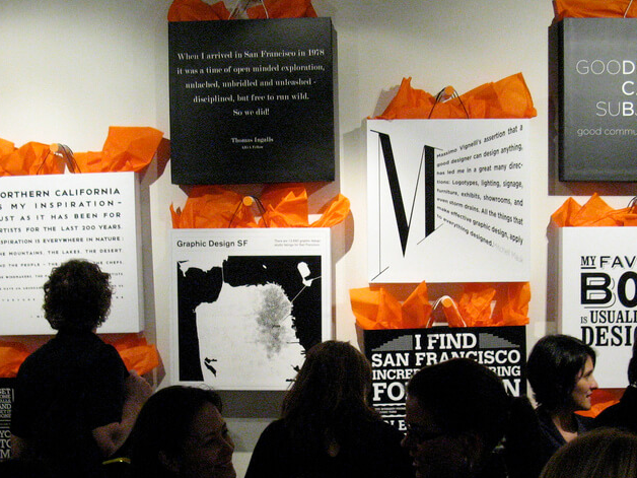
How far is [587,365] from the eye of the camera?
84.4 inches

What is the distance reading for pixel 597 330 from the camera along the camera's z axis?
2665 millimetres

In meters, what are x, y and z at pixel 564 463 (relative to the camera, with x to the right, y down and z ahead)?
(0.36, 0.33, 0.99)

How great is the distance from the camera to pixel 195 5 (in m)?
2.76

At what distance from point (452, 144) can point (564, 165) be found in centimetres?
45

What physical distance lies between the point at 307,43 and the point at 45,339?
5.32 ft

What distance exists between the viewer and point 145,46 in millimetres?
2812

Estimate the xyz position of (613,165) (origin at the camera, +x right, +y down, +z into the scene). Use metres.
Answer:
(1.16, -0.29, 2.69)

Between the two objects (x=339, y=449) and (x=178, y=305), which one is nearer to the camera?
(x=339, y=449)

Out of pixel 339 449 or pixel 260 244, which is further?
pixel 260 244

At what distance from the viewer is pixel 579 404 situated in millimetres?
2142

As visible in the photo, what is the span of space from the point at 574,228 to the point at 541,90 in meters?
0.58

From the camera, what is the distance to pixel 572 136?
2683 mm

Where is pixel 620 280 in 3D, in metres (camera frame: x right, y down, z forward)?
(1.19, 0.16, 2.67)

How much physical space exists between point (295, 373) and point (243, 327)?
0.28 meters

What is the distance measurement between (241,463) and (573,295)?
150 centimetres

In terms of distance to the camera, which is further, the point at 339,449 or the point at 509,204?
the point at 509,204

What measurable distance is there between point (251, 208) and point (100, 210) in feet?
1.97

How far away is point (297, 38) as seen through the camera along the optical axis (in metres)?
2.71

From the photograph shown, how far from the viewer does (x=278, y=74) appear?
271 cm

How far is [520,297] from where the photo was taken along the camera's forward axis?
270 centimetres
